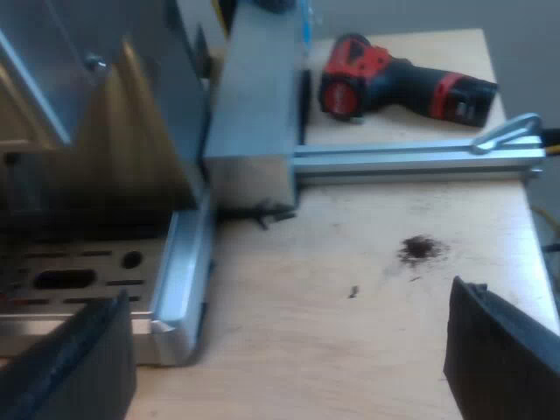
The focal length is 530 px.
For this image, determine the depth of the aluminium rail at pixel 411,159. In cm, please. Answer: 52.4 cm
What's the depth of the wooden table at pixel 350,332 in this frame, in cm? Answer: 44.8 cm
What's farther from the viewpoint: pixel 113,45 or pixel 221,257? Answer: Pixel 221,257
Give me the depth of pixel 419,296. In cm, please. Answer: 46.1 cm
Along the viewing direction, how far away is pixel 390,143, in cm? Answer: 54.5 cm
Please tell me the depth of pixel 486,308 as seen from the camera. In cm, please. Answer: 9.4 cm
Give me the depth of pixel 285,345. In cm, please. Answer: 45.0 cm
